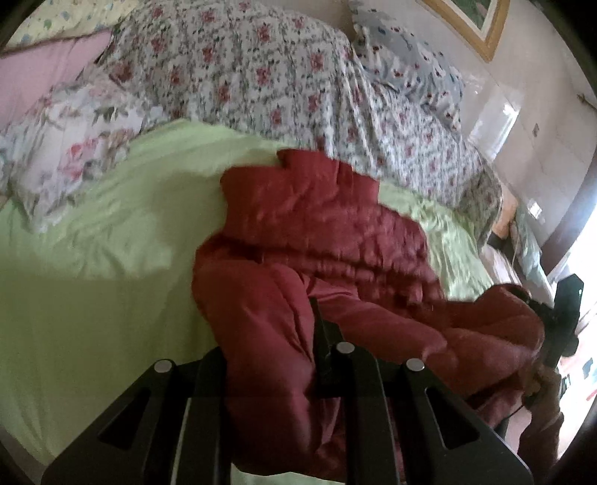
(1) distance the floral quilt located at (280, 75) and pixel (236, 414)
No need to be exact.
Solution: 600 mm
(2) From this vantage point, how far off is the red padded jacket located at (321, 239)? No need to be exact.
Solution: 316 mm
